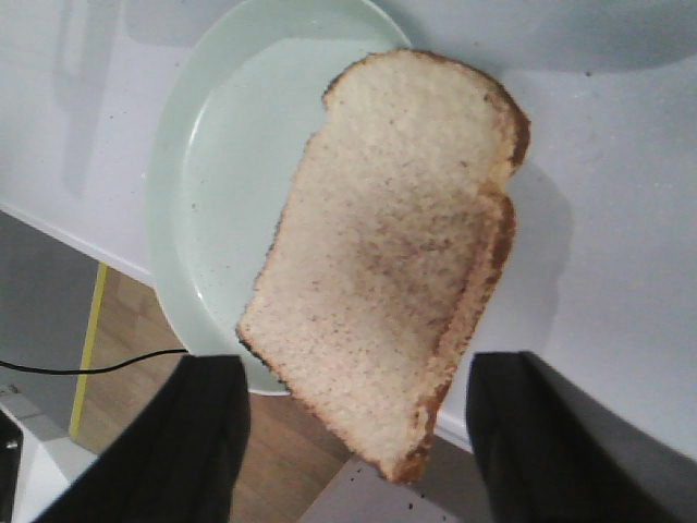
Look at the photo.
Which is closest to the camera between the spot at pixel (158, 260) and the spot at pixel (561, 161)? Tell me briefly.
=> The spot at pixel (561, 161), it seems.
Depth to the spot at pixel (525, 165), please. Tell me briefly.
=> It's 20.2 centimeters away.
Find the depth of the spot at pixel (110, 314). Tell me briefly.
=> About 191.2 centimeters from the camera.
